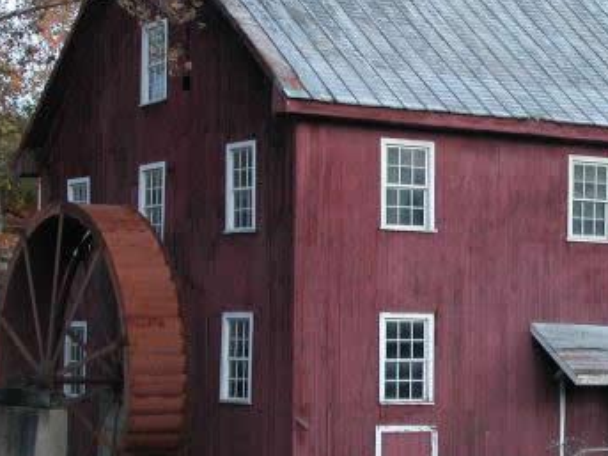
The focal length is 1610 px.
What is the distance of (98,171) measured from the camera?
25.0 meters

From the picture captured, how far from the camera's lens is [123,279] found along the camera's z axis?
20541mm

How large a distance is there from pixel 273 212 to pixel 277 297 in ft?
3.48

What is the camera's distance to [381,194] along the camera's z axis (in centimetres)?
2011

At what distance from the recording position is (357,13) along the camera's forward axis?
21598 mm

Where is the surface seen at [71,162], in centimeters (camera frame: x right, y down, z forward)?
(-365, -103, 2585)

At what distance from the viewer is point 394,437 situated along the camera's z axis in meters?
19.9

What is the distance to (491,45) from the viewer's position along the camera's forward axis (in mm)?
22245

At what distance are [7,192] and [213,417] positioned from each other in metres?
20.8

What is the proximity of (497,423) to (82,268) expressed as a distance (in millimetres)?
7306

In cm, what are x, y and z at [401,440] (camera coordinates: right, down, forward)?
(121, 264, 1992)

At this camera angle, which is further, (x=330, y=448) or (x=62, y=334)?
(x=62, y=334)

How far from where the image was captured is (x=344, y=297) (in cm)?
1974

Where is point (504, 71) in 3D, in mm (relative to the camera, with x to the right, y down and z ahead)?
(2703, -2110, 21696)

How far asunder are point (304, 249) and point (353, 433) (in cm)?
234

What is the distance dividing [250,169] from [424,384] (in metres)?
3.52

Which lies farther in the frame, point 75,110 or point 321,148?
point 75,110

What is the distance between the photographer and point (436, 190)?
20459 millimetres

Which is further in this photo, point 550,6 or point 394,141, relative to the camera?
point 550,6

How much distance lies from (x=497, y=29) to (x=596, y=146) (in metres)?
2.34

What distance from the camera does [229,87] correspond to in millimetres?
21191
